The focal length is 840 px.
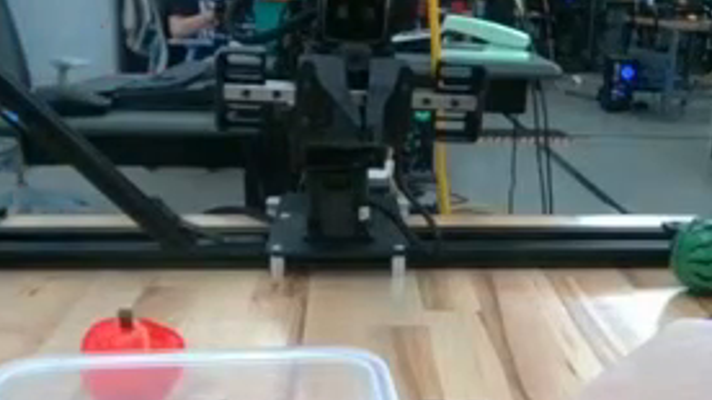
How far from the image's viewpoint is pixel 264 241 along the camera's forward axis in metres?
0.760

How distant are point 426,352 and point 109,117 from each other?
75.0 centimetres

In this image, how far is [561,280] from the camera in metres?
0.722

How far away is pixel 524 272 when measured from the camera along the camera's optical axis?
74.4 cm

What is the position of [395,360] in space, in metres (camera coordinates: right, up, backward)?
(0.027, -0.110, -0.564)

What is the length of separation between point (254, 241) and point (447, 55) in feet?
0.828

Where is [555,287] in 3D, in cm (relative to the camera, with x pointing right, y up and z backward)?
(17.1, -7.6, -70.7)

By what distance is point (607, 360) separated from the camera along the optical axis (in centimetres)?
56.4

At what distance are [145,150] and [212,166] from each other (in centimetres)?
9.1

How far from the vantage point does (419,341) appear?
598mm

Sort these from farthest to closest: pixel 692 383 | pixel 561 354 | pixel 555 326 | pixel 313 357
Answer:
pixel 555 326 → pixel 561 354 → pixel 313 357 → pixel 692 383

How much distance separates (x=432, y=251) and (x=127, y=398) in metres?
0.415

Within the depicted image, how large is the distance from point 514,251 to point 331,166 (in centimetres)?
18.3

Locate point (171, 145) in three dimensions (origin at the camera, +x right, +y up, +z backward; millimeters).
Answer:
(-247, 70, -1150)

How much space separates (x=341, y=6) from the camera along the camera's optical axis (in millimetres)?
589

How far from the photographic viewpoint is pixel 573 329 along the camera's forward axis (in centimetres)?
61.9

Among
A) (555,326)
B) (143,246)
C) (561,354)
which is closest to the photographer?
(561,354)

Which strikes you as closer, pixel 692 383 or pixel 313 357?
pixel 692 383

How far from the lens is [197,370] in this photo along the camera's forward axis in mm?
375

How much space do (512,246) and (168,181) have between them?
562 mm

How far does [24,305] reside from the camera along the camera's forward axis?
66.4 centimetres

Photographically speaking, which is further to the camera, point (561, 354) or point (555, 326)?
point (555, 326)
